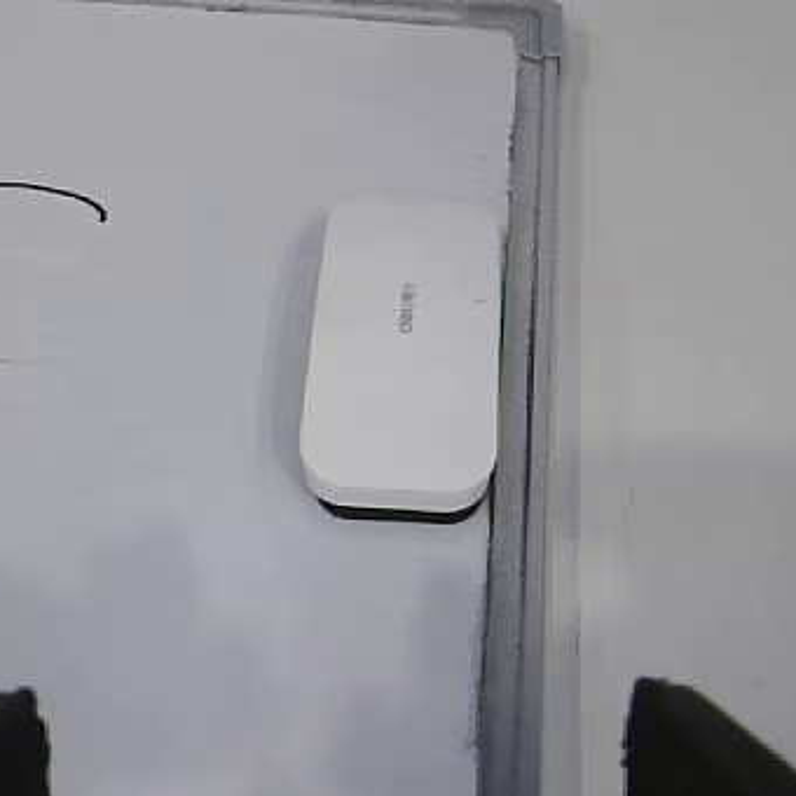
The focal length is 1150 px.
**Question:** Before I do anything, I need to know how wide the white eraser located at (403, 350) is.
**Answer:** My estimate is 6.4 cm.

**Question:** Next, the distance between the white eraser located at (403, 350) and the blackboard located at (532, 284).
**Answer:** I get 7.5 cm.

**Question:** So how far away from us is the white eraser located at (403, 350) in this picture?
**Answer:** The depth is 38.3 cm.

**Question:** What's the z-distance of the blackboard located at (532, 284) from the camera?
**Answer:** 42.9 cm, roughly.

